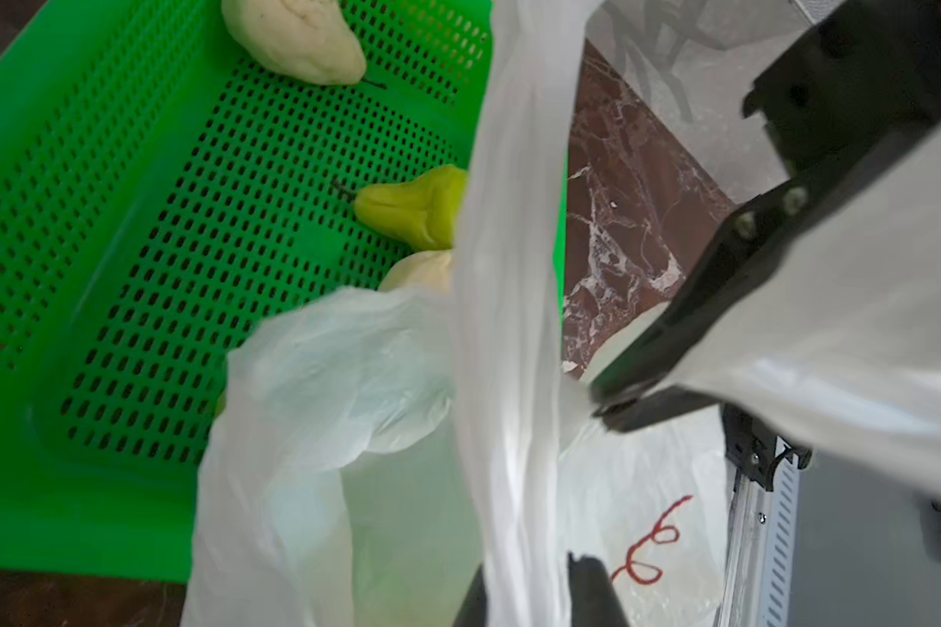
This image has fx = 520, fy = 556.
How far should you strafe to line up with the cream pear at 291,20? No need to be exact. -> 16 centimeters left
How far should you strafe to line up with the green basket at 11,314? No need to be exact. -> 22 centimeters left
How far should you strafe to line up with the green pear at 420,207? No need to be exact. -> 8 centimeters left
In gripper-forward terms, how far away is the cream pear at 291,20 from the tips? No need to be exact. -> 31 centimeters
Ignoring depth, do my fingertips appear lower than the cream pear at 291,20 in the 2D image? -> yes
